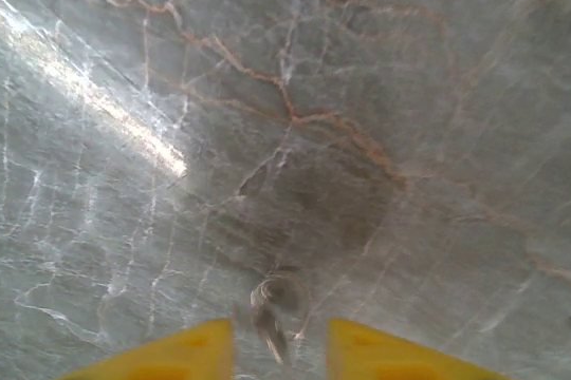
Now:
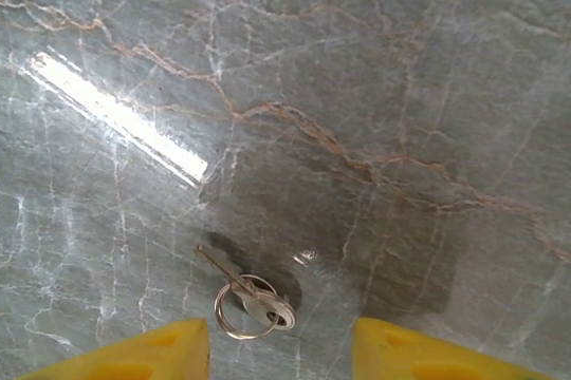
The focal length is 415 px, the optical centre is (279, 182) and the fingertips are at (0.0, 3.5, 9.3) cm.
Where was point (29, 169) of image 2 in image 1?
[54, 143]
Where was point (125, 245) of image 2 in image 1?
[150, 227]
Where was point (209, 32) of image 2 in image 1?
[287, 37]
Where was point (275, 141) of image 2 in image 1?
[326, 147]
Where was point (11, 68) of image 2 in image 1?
[55, 36]
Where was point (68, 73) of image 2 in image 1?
[123, 52]
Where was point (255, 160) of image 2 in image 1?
[303, 162]
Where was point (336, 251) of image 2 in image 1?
[358, 248]
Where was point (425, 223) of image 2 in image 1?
[440, 230]
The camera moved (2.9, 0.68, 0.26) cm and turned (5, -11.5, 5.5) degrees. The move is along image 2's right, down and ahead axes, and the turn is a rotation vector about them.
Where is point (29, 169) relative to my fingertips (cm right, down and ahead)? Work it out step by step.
Same point in image 1: (54, 143)
Lens distortion: small
With the camera's turn undone = (54, 143) rotated by (-5, 11.5, -5.5) degrees = (152, 197)
Disparity in x = 152 − 29 = 123 px
Pixels from centre = 152 − 279 = -127 px
Depth = (focal length × move right − pixels from centre × move ahead) ÷ disparity = (415 × 2.9 − (-127) × 0.26) ÷ 123 = (1203.5 − (-33.02)) ÷ 123 = 1236.52 ÷ 123 = 10.1 cm
Right of the camera = (x − centre x) × depth ÷ focal length = (29 − 279) × 10.1 ÷ 415 = -6.1 cm
Down from the camera = (y − centre y) × depth ÷ focal length = (169 − 182) × 10.1 ÷ 415 = -0.3 cm
From the fingertips = (right, down, depth) − fingertips = (-6.1, -0.3, 10.1) − (0.0, 3.5, 9.3) = (-6.1, -3.8, 0.8) cm
If I closed now, would that point be between the fingertips? no
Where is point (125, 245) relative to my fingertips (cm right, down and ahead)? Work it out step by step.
Same point in image 1: (150, 227)
Lens distortion: small
With the camera's turn undone = (150, 227) rotated by (-5, 11.5, -5.5) degrees = (242, 270)
Disparity in x = 242 − 125 = 117 px
Pixels from centre = 242 − 279 = -37 px
Depth = (focal length × move right − pixels from centre × move ahead) ÷ disparity = (415 × 2.9 − (-37) × 0.26) ÷ 117 = (1203.5 − (-9.62)) ÷ 117 = 1213.12 ÷ 117 = 10.4 cm
Right of the camera = (x − centre x) × depth ÷ focal length = (125 − 279) × 10.4 ÷ 415 = -3.9 cm
Down from the camera = (y − centre y) × depth ÷ focal length = (245 − 182) × 10.4 ÷ 415 = 1.6 cm
From the fingertips = (right, down, depth) − fingertips = (-3.9, 1.6, 10.4) − (0.0, 3.5, 9.3) = (-3.9, -1.9, 1.1) cm
If I closed now, would that point be between the fingertips? no
